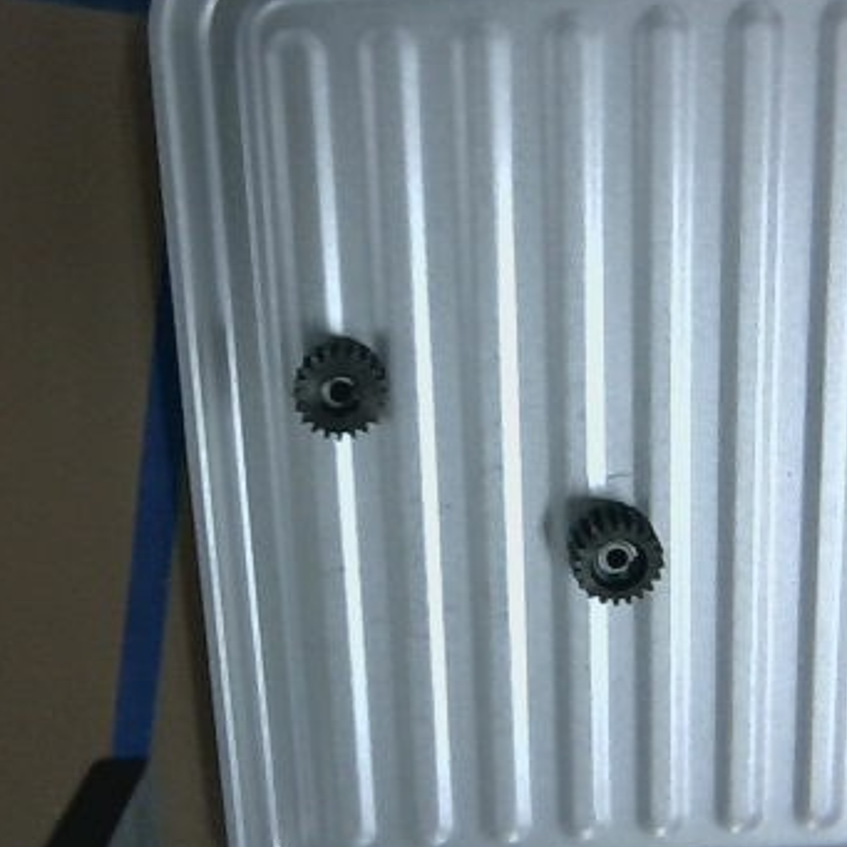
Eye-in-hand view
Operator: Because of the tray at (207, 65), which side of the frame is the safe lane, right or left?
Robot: Right
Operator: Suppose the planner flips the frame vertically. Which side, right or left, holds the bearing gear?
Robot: Right
